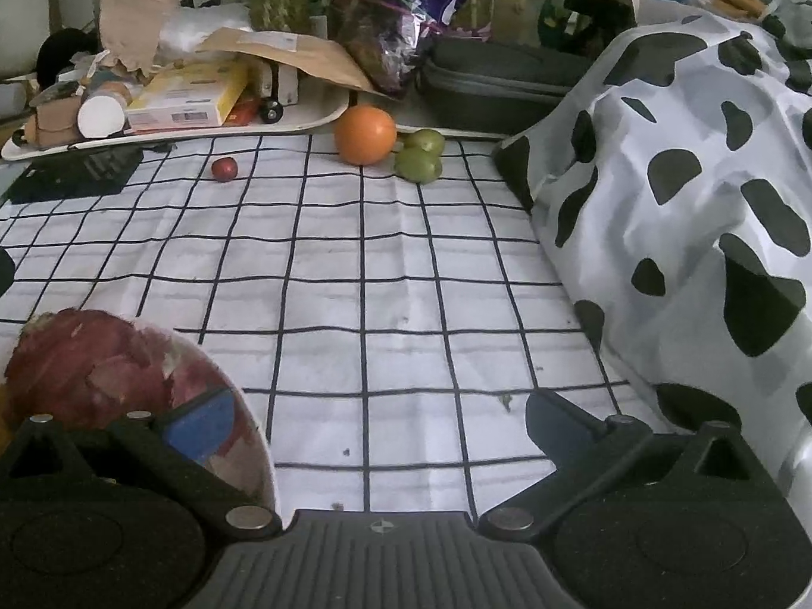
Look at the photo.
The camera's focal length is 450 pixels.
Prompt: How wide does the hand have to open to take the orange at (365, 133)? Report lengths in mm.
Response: Maybe 51 mm.

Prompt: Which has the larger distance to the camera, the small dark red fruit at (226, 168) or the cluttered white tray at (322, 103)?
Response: The cluttered white tray is further away.

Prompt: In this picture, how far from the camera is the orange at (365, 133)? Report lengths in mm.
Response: The orange at (365, 133) sits about 343 mm away.

